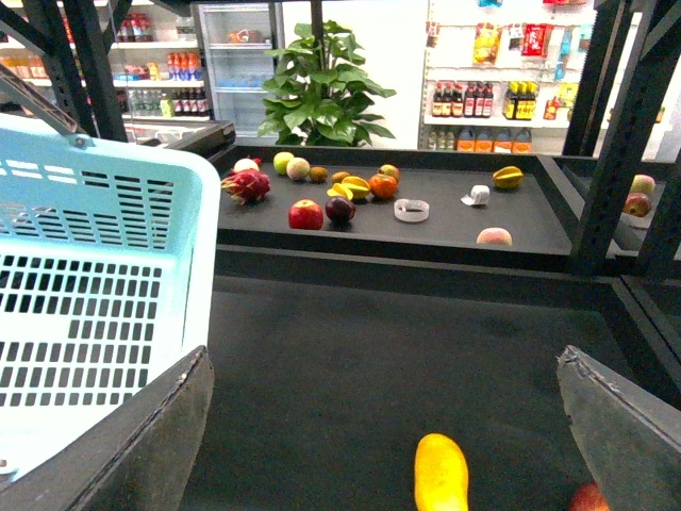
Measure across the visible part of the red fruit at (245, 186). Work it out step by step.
True span ≈ 8.3 cm
Edges: (243, 172), (248, 200)
Apparent span = √((248 - 243)² + (200 - 172)²) = 28 px
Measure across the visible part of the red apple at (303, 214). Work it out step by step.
True span ≈ 8.7 cm
Edges: (288, 214), (322, 214)
Apparent span = 322 - 288 = 34 px
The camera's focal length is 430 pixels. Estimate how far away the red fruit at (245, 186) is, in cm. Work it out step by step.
Distance = focal length · true span / apparent span = 430 · 8.3 / 28 = 127.5 cm
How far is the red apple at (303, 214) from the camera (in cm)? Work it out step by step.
Distance = focal length · true span / apparent span = 430 · 8.7 / 34 = 110.0 cm
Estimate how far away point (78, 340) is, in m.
0.471
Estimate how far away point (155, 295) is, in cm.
51.6
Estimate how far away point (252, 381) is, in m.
0.677
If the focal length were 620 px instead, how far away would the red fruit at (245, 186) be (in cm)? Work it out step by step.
Distance = focal length · true span / apparent span = 620 · 8.3 / 28 = 183.8 cm
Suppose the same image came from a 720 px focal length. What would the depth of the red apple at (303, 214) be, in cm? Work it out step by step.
Distance = focal length · true span / apparent span = 720 · 8.7 / 34 = 184.2 cm
